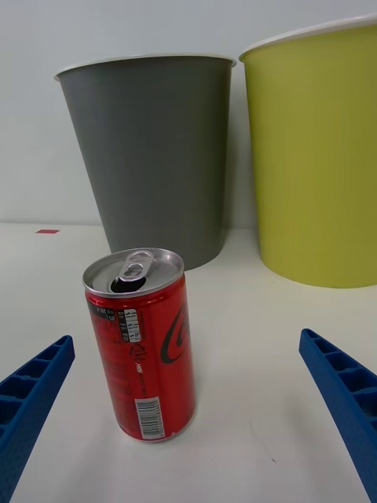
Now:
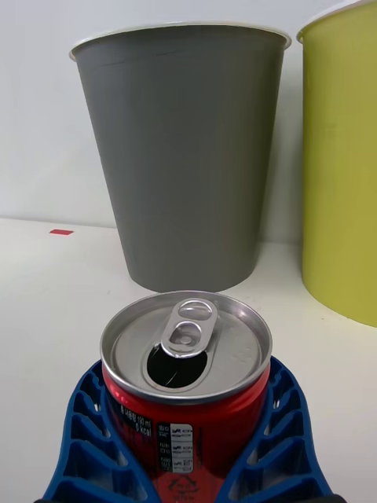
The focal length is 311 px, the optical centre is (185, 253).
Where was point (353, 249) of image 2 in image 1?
[291, 225]
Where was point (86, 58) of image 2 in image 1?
[68, 81]
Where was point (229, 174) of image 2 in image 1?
[192, 171]
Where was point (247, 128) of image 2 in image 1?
[204, 133]
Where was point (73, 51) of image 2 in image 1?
[57, 75]
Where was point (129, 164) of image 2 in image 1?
[110, 166]
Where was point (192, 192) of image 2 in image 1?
[162, 187]
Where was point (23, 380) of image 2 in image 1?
[34, 344]
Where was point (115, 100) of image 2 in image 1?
[95, 115]
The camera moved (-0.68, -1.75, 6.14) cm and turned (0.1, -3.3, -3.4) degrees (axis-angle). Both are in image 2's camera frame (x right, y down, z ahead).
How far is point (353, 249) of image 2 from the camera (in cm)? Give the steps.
In image 1: (291, 225)
Lens distortion: small
With the camera's turn undone = (291, 225) rotated by (-0.1, 3.3, 3.4) degrees = (313, 232)
Shift in x = 313 - 353 = -40 px
Pixels from centre = 313 - 185 = 128 px
Depth = (focal length * move right - pixels from centre * move ahead) / shift = (311 * (-0.68) - 128 * 6.14) / (-40) = (-211.48 - 785.92) / (-40) = -997.4 / (-40) = 24.9 cm
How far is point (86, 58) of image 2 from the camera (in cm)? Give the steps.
In image 1: (68, 81)
Lens distortion: too large to triangulate
Estimated depth ~ 24.5 cm
